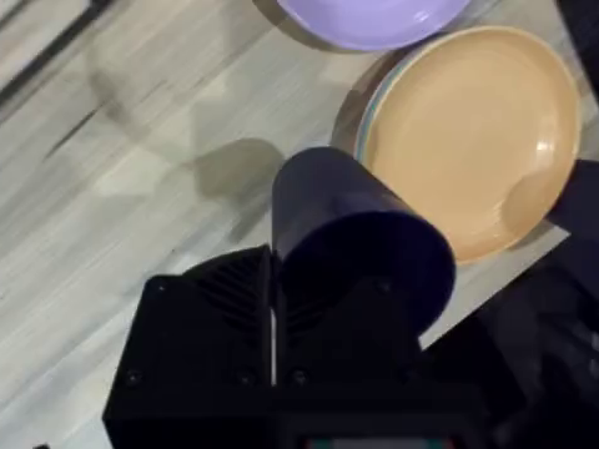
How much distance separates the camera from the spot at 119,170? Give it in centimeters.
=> about 31.7 centimeters
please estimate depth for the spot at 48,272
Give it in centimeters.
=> about 32.8 centimeters
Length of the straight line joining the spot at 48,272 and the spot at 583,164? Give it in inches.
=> about 16.9 inches
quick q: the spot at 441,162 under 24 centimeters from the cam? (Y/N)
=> N
